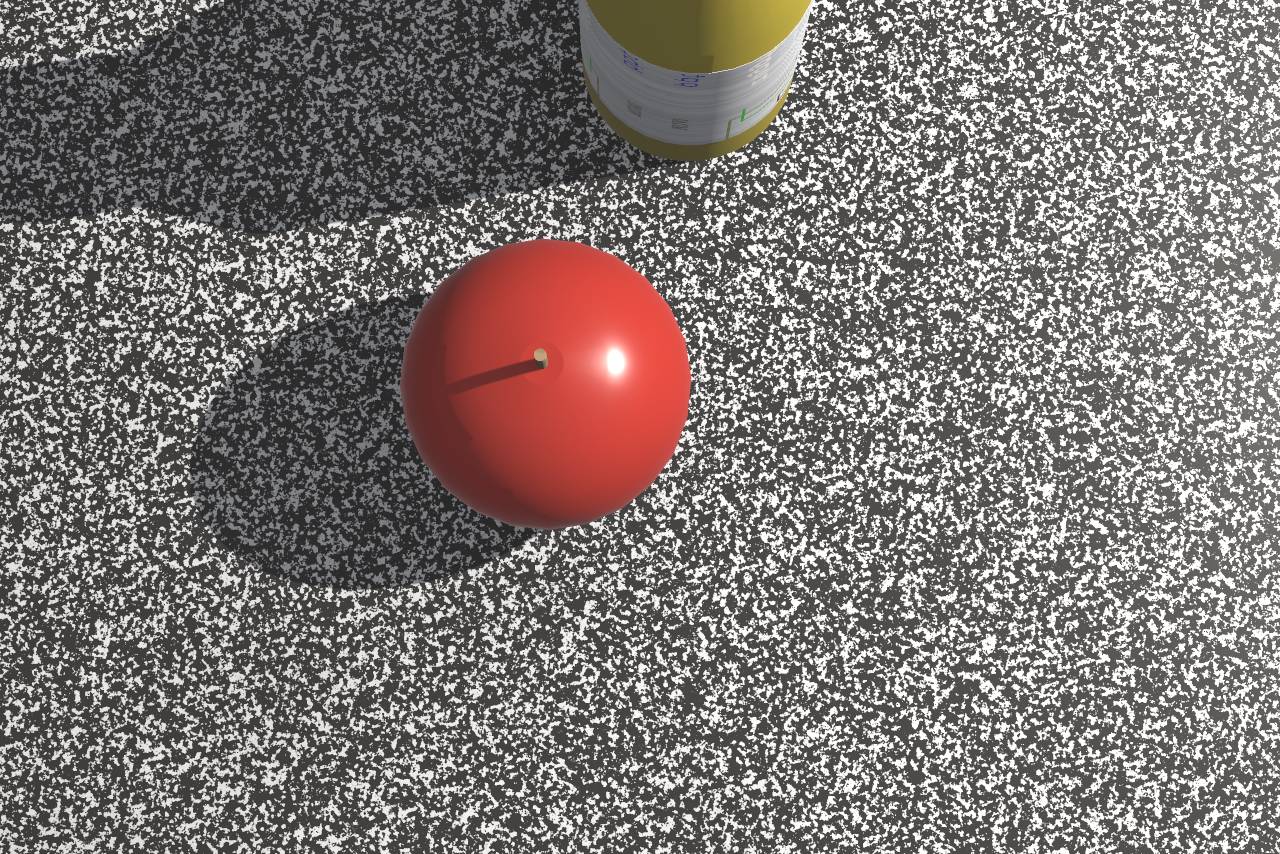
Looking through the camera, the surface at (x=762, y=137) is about 53.9cm away.
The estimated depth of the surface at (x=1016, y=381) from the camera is 53.3cm.
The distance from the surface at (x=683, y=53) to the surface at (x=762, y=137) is 8.6cm.
